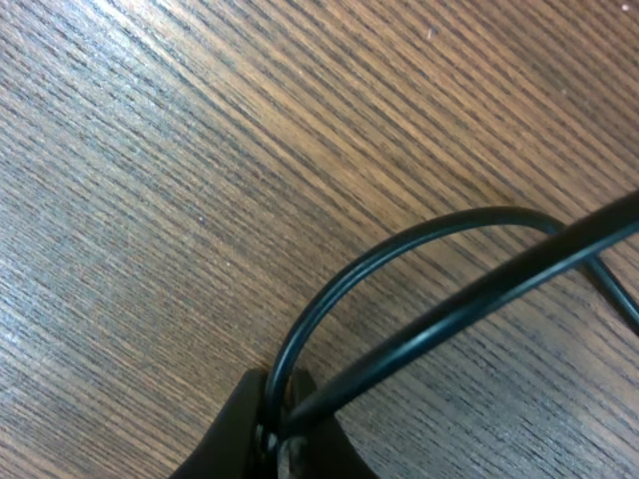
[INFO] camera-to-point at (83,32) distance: 8.4 cm.
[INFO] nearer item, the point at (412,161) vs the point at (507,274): The point at (507,274).
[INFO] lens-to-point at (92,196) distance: 8.8 cm.
